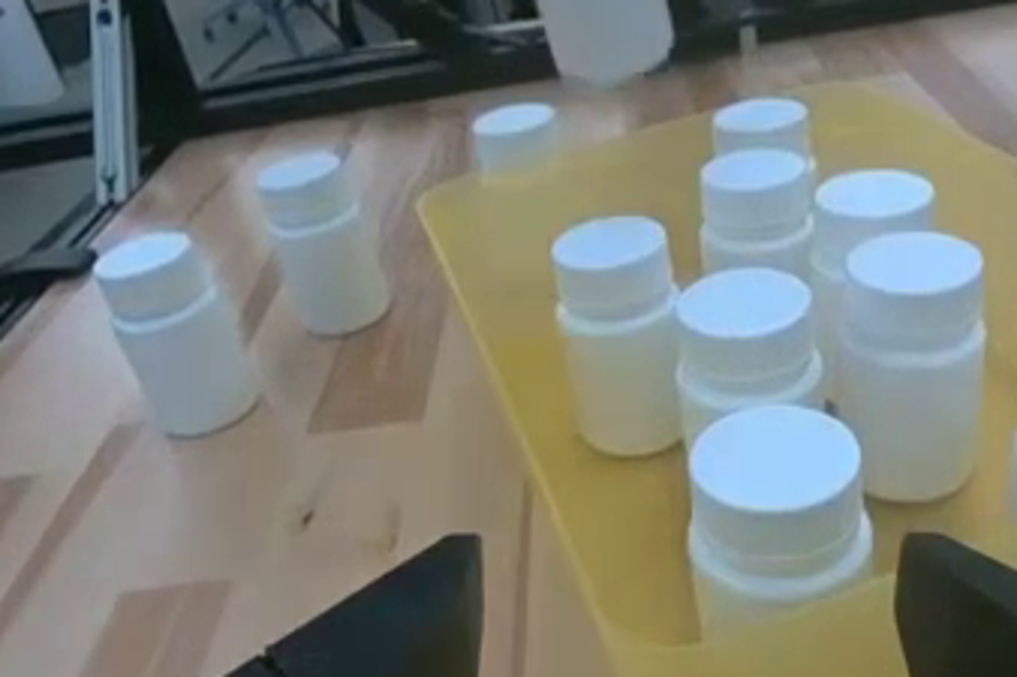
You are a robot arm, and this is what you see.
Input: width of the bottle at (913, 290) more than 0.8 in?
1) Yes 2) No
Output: 1
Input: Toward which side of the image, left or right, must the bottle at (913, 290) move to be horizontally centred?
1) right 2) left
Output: 2
